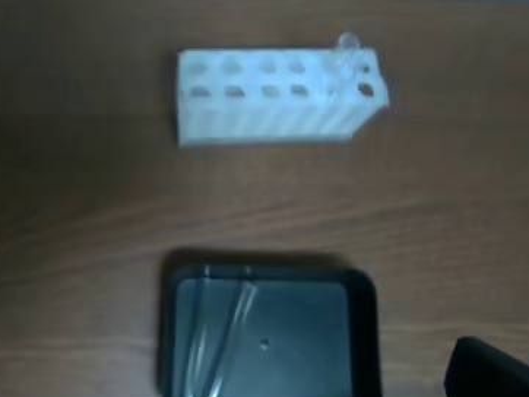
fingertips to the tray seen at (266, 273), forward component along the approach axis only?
300 millimetres
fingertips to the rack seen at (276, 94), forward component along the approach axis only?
336 millimetres
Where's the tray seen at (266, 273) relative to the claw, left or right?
Right
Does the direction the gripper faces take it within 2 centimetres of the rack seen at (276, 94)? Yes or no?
No
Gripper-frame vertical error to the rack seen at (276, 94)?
Down 34 millimetres
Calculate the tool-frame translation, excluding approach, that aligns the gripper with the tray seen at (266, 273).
Right 31 millimetres, down 198 millimetres
